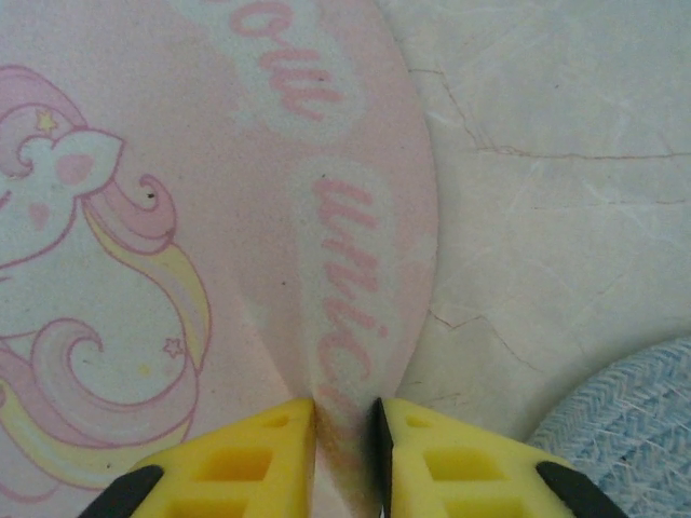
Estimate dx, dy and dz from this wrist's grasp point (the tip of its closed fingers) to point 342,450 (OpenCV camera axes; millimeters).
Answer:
(-1, 9, 5)

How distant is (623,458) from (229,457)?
8.3 cm

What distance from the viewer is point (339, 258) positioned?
95 millimetres

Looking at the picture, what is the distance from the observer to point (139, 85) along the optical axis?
0.097m

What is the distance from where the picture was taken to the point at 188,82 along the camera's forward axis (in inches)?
3.77

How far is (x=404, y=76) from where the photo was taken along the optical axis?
9.1cm

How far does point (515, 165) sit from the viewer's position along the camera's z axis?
0.091m

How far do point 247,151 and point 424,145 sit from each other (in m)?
0.040

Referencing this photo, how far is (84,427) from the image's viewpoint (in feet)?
0.360

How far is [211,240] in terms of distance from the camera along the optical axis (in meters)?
0.100

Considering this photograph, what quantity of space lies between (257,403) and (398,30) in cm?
9.2

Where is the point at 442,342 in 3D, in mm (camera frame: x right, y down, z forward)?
(23, 19, 97)

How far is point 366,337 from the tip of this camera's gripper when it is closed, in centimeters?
1.9

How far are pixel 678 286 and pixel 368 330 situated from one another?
0.067m

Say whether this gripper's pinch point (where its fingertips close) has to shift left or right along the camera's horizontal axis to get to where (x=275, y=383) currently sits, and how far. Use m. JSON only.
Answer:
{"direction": "left", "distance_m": 0.017}

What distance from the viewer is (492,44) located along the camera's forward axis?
0.089 metres

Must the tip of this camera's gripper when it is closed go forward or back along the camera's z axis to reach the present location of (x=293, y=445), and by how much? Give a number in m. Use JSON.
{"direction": "back", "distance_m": 0.023}

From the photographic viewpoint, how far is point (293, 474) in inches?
2.52

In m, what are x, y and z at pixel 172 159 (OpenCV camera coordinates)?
(-0.039, -0.024, 0.099)

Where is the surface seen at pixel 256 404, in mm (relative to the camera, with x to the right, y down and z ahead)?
(-21, 35, 104)

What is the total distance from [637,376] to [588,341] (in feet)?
0.036
